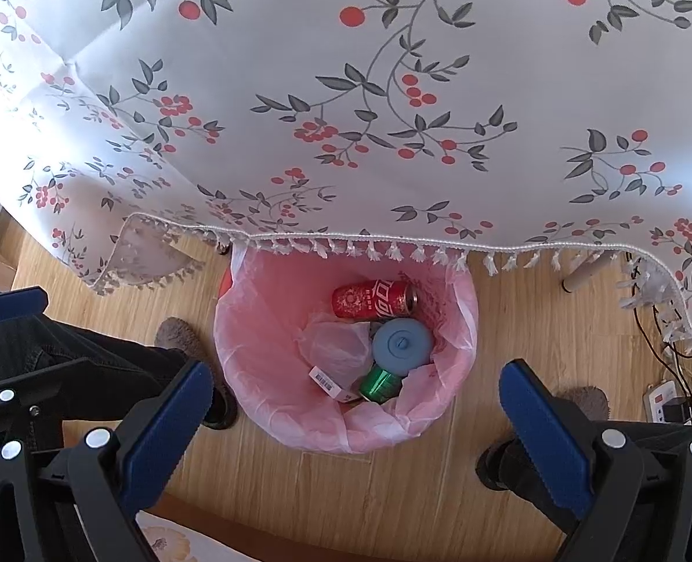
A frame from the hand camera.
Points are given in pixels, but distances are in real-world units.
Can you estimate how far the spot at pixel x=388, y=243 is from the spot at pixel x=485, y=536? 57.3 cm
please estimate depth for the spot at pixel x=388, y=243 34.4 cm
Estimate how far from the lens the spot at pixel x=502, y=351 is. 59.9 cm
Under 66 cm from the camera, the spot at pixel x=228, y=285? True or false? true
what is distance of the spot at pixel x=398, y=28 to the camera 11.9 cm
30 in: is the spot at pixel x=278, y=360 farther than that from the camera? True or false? false
